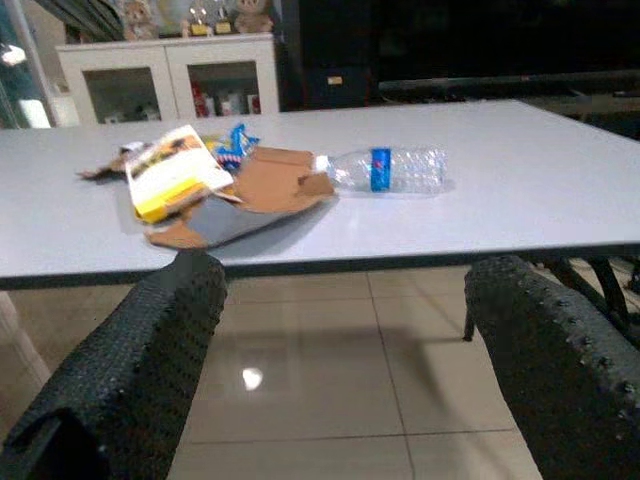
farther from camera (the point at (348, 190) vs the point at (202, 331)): The point at (348, 190)
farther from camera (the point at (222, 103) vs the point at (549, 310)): The point at (222, 103)
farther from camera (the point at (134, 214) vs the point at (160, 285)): The point at (134, 214)
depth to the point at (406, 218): 16.3 in
